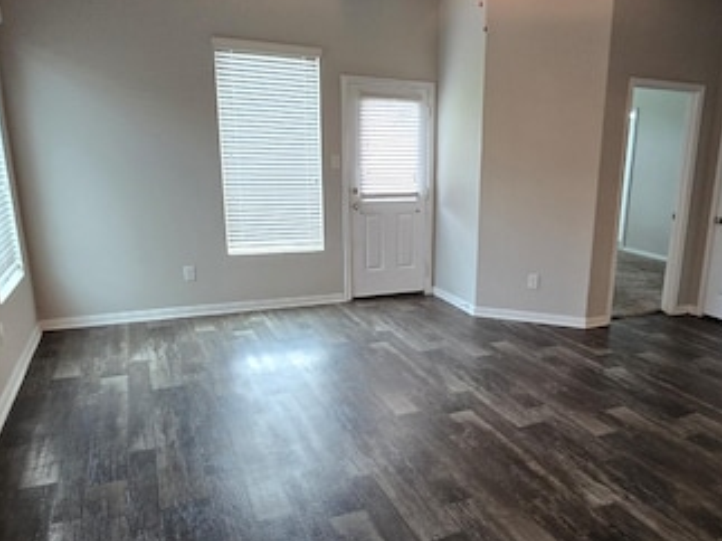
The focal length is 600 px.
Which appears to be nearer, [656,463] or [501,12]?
[656,463]

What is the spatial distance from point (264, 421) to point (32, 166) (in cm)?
275

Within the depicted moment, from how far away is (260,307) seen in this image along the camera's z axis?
18.1ft

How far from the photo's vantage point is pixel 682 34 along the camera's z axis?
4.59 meters

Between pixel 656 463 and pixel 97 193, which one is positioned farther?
pixel 97 193

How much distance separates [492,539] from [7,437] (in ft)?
8.05

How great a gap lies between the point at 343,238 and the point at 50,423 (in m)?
2.88

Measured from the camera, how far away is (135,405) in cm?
358

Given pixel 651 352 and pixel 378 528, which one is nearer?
pixel 378 528

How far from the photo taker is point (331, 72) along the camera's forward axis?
5259 mm

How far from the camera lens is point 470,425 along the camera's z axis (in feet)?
10.4

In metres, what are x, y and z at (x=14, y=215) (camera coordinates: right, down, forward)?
(-2.37, -0.37, 4.64)

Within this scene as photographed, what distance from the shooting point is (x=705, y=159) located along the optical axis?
4880mm

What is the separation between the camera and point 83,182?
4.84m

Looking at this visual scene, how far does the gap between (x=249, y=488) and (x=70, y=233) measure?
3025 millimetres

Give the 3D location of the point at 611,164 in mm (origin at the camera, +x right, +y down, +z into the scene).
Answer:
(2015, -849, 4617)

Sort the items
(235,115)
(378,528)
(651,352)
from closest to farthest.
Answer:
(378,528)
(651,352)
(235,115)

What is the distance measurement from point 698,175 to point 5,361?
5239 millimetres

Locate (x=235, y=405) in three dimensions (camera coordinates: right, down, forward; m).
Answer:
(-0.68, 0.77, 3.53)

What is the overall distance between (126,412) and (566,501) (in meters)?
2.39

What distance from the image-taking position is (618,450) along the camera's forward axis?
9.32ft

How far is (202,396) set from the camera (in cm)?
367

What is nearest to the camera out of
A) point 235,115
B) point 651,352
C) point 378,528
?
point 378,528
